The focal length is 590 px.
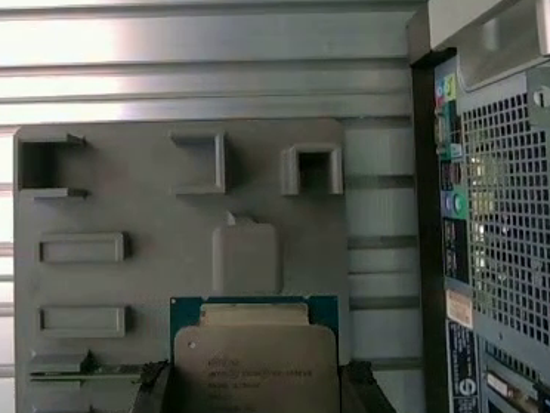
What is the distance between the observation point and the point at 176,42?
38.4 cm

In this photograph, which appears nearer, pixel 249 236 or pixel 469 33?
pixel 249 236

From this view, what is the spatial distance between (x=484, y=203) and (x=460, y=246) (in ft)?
0.137

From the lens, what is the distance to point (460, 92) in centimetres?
34.1

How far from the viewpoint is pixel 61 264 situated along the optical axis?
37.4 cm

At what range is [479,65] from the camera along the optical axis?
0.318 meters

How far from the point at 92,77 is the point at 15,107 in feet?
0.184

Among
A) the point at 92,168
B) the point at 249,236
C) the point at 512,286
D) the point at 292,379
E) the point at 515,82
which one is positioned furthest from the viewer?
the point at 92,168

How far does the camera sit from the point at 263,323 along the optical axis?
0.520 feet

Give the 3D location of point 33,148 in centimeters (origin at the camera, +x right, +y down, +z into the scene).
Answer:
(-15.0, -3.6, 35.1)

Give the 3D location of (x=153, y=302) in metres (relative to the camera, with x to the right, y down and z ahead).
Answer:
(-0.079, 0.062, 0.381)

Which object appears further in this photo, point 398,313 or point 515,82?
point 398,313

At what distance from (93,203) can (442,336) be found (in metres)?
0.238

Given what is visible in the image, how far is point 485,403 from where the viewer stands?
1.257 feet

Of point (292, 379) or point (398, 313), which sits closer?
point (292, 379)

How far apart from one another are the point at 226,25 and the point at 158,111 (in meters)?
0.074

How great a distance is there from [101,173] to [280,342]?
0.254 metres

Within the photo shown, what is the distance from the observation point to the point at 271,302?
0.566 ft

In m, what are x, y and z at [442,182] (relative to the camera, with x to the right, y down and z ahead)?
(0.104, -0.016, 0.377)

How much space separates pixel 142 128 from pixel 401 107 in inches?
6.80

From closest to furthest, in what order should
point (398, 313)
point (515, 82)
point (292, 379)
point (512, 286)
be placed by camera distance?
point (292, 379)
point (515, 82)
point (512, 286)
point (398, 313)

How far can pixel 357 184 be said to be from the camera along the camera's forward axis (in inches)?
15.61

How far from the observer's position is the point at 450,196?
36.8cm
